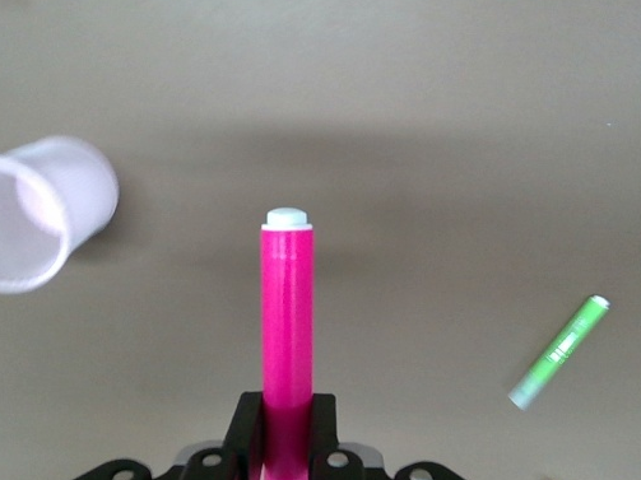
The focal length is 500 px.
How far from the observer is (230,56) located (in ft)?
1.211

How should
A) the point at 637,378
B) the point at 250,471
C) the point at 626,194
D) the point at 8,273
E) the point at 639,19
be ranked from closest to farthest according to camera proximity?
1. the point at 250,471
2. the point at 8,273
3. the point at 639,19
4. the point at 626,194
5. the point at 637,378

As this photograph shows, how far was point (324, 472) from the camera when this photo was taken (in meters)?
0.113

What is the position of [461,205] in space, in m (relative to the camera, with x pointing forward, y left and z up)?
(0.417, -0.119, 0.029)

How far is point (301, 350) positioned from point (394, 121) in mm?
283

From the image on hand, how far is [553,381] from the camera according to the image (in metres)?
0.485

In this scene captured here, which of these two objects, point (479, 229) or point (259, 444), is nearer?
point (259, 444)

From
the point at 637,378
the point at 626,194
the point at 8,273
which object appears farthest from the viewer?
the point at 637,378

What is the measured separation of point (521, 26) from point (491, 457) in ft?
1.371

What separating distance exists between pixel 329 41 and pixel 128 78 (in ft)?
0.509

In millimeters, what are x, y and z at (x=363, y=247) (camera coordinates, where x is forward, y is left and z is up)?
(428, -37, -7)

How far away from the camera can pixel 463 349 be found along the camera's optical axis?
1.537 feet

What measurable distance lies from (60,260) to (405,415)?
0.349 meters

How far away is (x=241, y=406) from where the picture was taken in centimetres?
15.0

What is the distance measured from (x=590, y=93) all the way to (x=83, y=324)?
47.3 centimetres

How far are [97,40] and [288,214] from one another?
0.995ft

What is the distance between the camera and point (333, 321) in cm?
45.3

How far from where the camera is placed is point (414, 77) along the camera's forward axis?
37.9cm

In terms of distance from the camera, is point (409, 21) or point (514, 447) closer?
point (409, 21)

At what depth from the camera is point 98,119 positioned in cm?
38.2

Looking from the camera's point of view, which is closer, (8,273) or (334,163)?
(8,273)

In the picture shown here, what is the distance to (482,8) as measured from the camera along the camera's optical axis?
36.3 cm

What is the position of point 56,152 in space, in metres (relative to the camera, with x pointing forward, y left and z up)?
(0.357, 0.193, 0.064)
